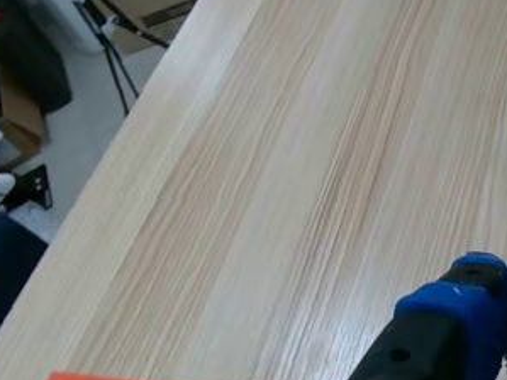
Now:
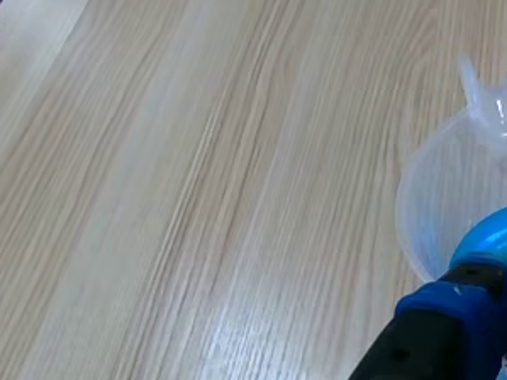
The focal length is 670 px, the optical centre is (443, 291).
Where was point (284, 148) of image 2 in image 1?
[418, 116]
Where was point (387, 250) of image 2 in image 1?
[502, 192]
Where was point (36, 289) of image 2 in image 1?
[224, 224]
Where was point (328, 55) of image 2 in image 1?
[454, 43]
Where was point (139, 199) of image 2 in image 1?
[302, 157]
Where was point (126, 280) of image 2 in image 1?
[293, 217]
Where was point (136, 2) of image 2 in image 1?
[296, 7]
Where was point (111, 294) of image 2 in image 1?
[282, 227]
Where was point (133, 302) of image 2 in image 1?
[299, 233]
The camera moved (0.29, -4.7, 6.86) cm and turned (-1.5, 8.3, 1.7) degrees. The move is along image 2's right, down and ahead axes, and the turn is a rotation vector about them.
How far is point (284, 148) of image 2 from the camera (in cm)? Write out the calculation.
Same point in image 1: (418, 116)
Lens distortion: small
With the camera's turn undone = (418, 116) rotated by (1.5, -8.3, -1.7) degrees = (313, 96)
Parallax in y = 96 - 148 = -52 px
Pixels from centre = 96 - 291 = -195 px
Depth = (focal length * move down - pixels from centre * move ahead) / parallax = (670 * (-4.7) - (-195) * 6.86) / (-52) = (-3149 - (-1337.7)) / (-52) = -1811.3 / (-52) = 34.8 cm
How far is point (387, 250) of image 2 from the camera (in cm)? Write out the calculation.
Same point in image 1: (502, 192)
Lens distortion: small
With the camera's turn undone = (502, 192) rotated by (1.5, -8.3, -1.7) degrees = (402, 174)
Parallax in y = 174 - 250 = -76 px
Pixels from centre = 174 - 291 = -117 px
Depth = (focal length * move down - pixels from centre * move ahead) / parallax = (670 * (-4.7) - (-117) * 6.86) / (-76) = (-3149 - (-802.62)) / (-76) = -2346.38 / (-76) = 30.9 cm
